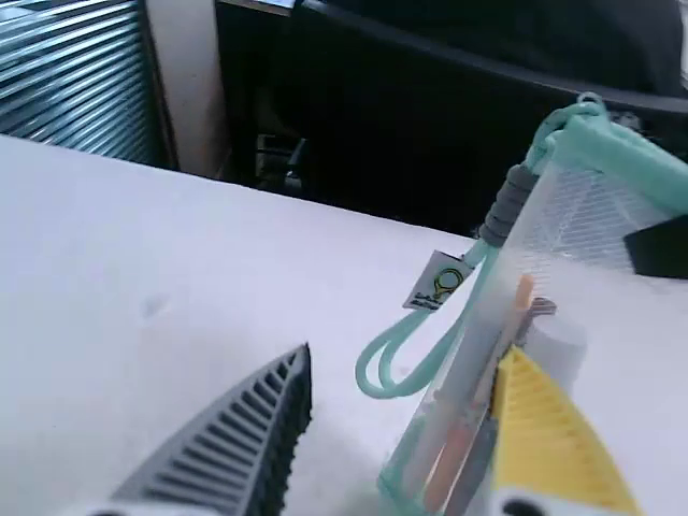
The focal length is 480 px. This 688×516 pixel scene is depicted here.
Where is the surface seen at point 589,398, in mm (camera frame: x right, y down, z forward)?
(190, 107, 378)

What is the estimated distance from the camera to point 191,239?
441 mm

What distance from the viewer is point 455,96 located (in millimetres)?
576

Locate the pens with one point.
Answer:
[464,441]

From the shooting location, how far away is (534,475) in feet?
0.278

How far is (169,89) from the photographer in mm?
1059

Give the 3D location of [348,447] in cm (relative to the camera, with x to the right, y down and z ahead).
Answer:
(0.3, 11.6, 30.1)

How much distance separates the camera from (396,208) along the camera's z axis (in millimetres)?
731

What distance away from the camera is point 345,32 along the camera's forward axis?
558 mm

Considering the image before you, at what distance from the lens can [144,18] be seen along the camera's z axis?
0.921m

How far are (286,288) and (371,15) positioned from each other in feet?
1.116

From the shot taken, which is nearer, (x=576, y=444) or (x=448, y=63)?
(x=576, y=444)

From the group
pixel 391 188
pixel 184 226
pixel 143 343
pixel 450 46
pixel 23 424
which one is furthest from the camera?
pixel 391 188

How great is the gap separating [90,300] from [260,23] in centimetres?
117.7

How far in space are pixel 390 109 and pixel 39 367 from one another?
0.472 meters

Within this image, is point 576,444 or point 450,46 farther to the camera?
point 450,46

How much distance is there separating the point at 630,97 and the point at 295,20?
1.277 feet

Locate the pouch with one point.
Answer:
(570, 226)

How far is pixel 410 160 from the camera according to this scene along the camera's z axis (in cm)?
66.1
